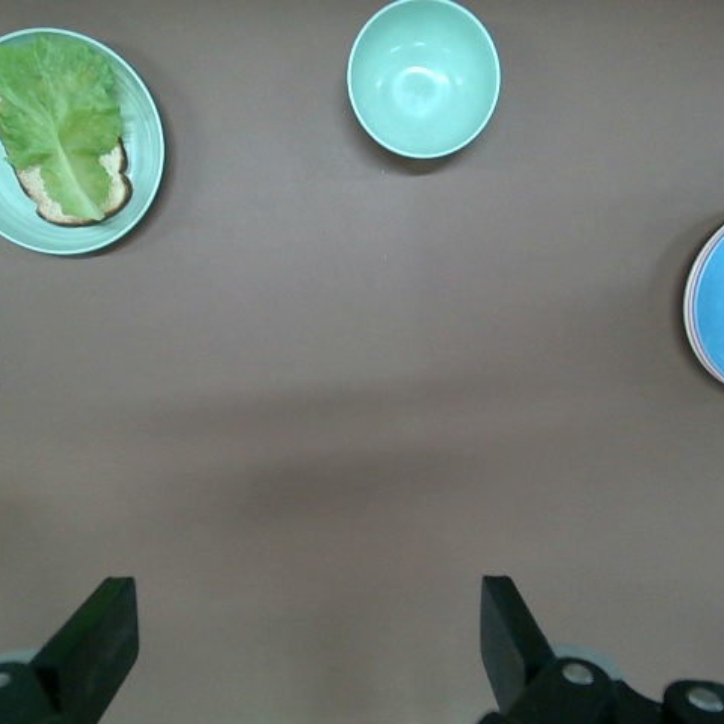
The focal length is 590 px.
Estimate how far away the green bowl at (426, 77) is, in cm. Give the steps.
Actual span ~ 13.8 cm
Edge pixels: (346, 79), (500, 79)
Span in pixels = 500 - 346 = 154 px
Distance = focal length * actual span / span in pixels = 590 * 13.8 / 154 = 52.9 cm
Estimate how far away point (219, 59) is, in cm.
55.1
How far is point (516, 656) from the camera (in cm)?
11.6
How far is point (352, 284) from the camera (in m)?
0.589
